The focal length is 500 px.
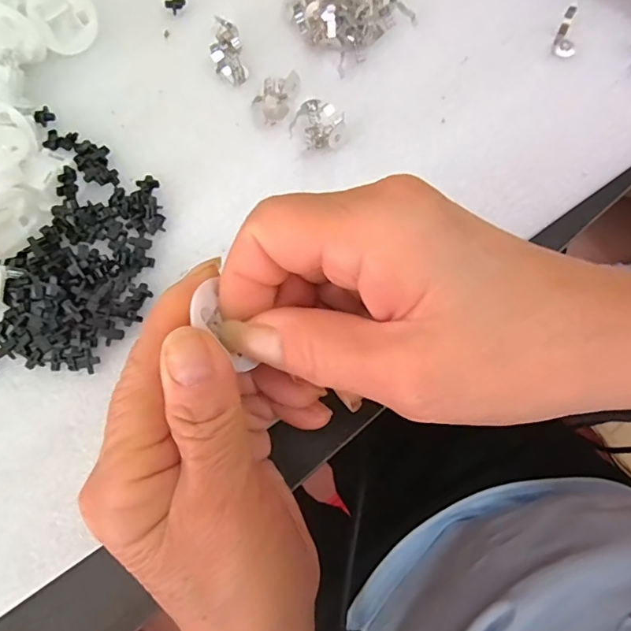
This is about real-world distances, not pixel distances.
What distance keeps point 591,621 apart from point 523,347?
19.9 centimetres

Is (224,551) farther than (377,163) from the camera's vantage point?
No

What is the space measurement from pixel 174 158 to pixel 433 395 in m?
0.181

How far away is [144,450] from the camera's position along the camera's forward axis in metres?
0.149

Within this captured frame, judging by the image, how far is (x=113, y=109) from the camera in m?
0.253

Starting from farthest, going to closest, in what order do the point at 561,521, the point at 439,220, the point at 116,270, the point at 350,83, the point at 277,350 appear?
the point at 561,521 → the point at 350,83 → the point at 116,270 → the point at 277,350 → the point at 439,220

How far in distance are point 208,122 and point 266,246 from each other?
0.137 meters

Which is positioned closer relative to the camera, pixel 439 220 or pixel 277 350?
pixel 439 220

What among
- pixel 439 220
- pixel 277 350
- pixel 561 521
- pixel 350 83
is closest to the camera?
pixel 439 220

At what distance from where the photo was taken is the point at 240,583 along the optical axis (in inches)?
5.61

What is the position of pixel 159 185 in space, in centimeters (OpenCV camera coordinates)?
(-7.5, -6.3, 24.1)

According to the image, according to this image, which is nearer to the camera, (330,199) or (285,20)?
(330,199)

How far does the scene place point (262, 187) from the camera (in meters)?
0.241

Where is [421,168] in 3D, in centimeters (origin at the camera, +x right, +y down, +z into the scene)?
(5.1, -7.0, 24.0)

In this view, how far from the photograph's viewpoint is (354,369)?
139mm

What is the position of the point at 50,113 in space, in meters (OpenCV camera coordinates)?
(-0.133, -0.101, 0.252)

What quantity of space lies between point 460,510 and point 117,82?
33.9cm

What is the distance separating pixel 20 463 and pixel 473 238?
20.3cm

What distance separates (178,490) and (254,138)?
17.3 cm

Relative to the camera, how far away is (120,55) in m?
0.263

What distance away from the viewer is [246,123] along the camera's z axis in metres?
0.250

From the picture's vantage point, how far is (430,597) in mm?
291

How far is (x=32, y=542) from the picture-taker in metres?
0.201
